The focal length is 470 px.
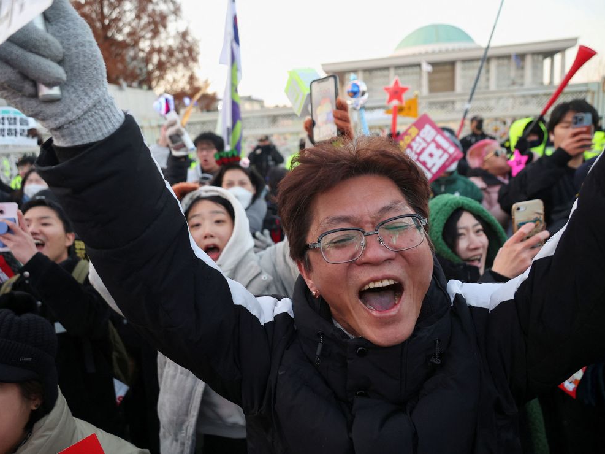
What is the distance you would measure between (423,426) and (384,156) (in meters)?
0.71

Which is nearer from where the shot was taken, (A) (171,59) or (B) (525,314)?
(B) (525,314)

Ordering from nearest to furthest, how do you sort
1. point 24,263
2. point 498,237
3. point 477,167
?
point 24,263 → point 498,237 → point 477,167

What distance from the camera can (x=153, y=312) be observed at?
1177 mm

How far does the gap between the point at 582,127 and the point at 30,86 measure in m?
3.36

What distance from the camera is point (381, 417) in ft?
3.79

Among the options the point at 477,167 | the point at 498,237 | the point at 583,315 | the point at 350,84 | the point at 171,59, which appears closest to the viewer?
the point at 583,315

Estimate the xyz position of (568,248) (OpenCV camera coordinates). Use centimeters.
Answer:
(60, 5, 107)

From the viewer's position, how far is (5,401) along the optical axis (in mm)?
1573

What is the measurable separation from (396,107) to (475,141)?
267cm

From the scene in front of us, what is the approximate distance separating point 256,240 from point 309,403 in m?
2.25

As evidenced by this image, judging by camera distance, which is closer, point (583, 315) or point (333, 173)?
point (583, 315)

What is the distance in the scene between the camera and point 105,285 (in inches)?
46.1

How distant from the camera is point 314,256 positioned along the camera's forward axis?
1343 mm

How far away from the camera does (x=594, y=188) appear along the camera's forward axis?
1005 mm

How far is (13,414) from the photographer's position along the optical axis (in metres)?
1.57

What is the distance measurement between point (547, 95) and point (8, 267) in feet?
52.7

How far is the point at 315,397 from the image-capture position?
121 cm

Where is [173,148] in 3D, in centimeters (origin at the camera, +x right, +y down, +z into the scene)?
(-115, -69, 414)

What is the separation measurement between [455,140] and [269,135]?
34.0ft

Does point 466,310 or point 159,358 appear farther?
point 159,358

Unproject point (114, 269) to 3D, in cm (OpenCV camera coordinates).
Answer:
(-45, 10, 111)

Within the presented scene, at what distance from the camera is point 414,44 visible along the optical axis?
107ft
